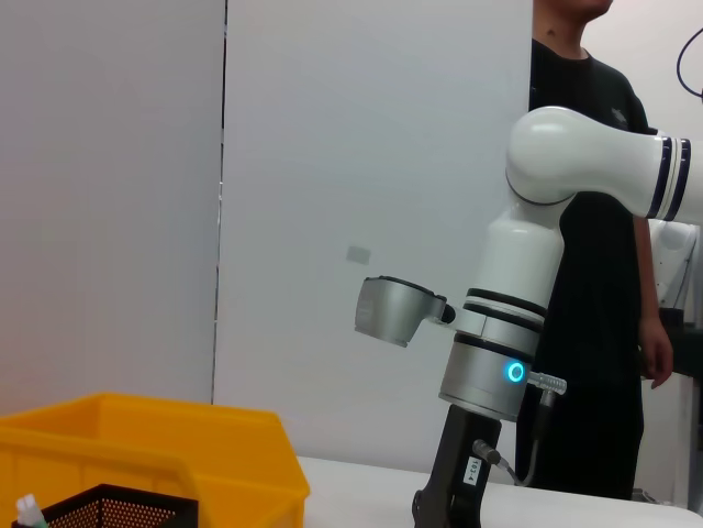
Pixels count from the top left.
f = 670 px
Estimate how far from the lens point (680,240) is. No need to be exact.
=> Depth: 178 cm.
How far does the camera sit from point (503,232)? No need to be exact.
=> Roughly 54 cm from the viewpoint.
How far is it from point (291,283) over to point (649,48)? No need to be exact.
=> The distance is about 181 cm.
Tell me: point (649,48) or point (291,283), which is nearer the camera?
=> That would be point (291,283).
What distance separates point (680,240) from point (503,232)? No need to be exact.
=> About 145 cm, straight-line.
